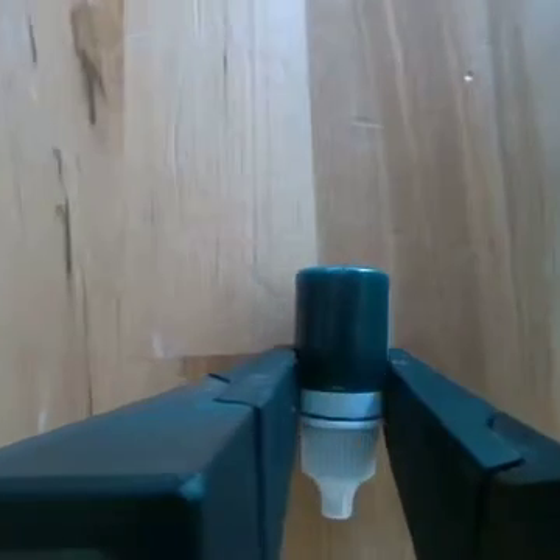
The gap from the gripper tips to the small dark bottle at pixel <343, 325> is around 16 millimeters.
